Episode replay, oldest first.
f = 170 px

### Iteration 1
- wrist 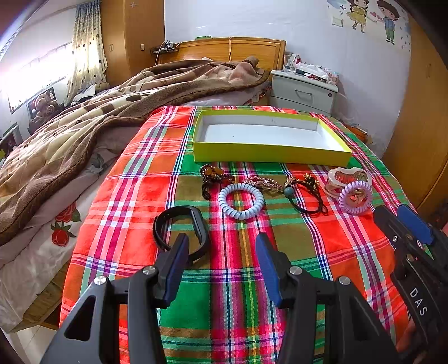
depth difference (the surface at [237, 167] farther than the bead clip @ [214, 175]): 1.7 in
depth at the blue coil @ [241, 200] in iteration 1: 8.1 in

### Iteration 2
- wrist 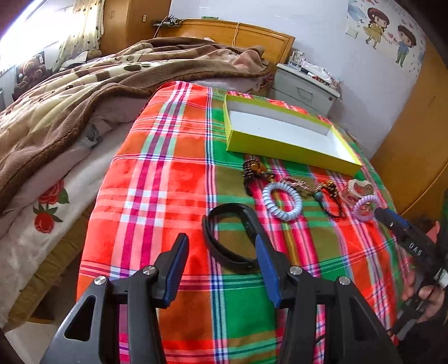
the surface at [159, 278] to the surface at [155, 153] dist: 6.6 in
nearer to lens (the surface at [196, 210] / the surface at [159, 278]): the surface at [159, 278]
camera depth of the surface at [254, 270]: 5.5 in

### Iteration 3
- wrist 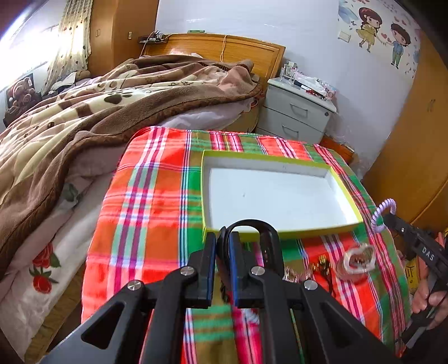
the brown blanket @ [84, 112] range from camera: 18.5 in
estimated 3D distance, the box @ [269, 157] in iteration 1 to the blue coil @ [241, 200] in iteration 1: 3.6 in
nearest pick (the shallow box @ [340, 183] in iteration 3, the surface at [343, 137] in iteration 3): the shallow box @ [340, 183] in iteration 3
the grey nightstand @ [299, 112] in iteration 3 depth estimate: 31.2 in
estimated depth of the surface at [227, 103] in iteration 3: 23.6 in
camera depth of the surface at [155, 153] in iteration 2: 8.0 in
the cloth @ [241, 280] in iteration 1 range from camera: 5.4 in
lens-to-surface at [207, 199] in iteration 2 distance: 7.0 in
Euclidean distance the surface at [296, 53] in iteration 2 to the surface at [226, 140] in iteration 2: 43.5 in
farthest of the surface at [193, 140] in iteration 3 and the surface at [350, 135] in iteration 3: the surface at [350, 135] in iteration 3
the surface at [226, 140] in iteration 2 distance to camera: 9.4 in
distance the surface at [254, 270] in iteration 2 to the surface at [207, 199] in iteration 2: 3.3 in
